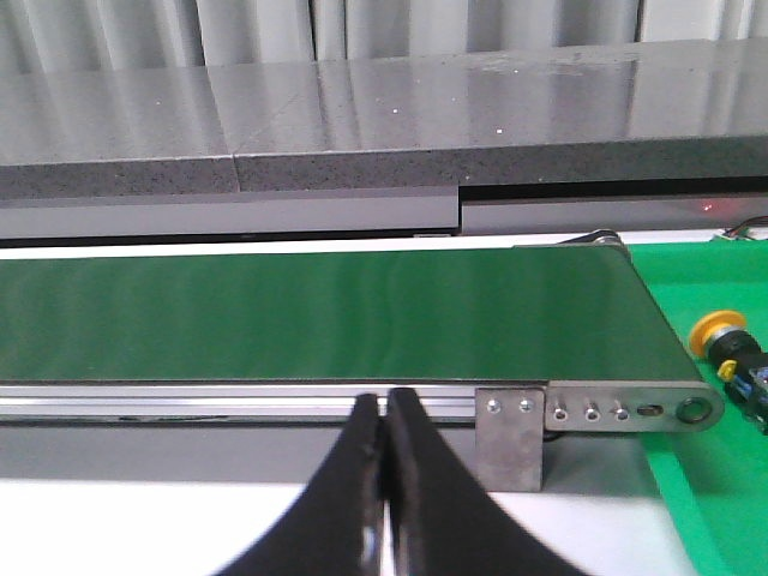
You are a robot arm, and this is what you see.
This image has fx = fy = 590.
Along the camera's viewing axis, the roller end plate is 286 millimetres out.
The true width of the metal bracket is 34 millimetres.
The button has a depth from the camera of 367 millimetres.
